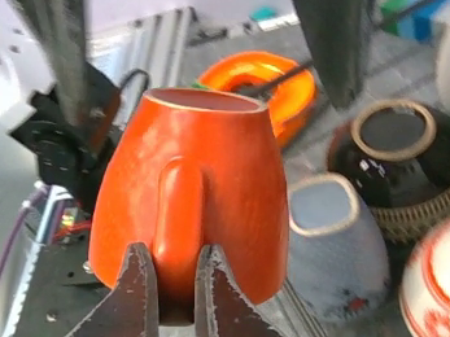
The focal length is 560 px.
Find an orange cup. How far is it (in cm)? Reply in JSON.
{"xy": [191, 195], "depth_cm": 14.8}
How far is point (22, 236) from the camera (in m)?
0.573
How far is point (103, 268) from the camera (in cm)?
17.2
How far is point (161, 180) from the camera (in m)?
0.152
